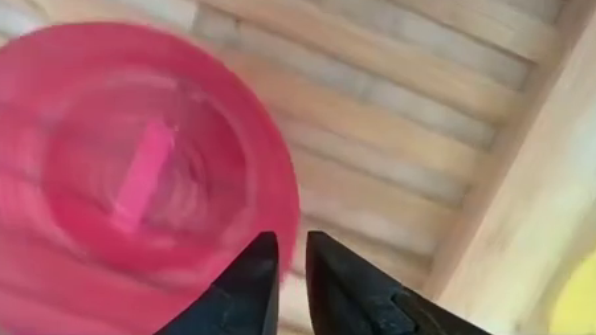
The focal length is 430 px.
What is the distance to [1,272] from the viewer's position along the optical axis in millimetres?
171

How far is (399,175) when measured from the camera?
188 mm

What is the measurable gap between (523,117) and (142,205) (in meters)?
0.158

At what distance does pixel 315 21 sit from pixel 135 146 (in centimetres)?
8.7

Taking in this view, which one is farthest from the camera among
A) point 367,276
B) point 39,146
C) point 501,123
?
point 501,123

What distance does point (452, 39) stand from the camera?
17.6 centimetres

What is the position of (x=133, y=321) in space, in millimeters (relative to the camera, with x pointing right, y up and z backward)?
(-74, -69, -184)

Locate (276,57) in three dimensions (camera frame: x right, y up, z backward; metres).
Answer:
(-0.009, 0.043, -0.170)

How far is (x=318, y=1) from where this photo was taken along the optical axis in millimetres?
167

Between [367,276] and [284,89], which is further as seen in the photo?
[284,89]

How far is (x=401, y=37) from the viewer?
6.85 inches

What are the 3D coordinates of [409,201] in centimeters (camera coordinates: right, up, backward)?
(4.8, -1.5, -19.1)

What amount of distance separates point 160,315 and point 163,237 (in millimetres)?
36

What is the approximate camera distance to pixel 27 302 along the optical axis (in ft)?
0.580

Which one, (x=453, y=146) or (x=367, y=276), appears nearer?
(x=367, y=276)

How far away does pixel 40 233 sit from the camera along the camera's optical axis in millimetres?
169

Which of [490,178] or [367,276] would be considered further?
[490,178]

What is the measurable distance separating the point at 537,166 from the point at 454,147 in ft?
0.137

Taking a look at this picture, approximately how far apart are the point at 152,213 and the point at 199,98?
53 millimetres

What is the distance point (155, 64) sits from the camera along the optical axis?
163mm

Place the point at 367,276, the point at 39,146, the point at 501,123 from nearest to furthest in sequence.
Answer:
the point at 367,276
the point at 39,146
the point at 501,123

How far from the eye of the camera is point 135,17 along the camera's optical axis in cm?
15.9

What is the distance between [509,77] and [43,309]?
222 millimetres
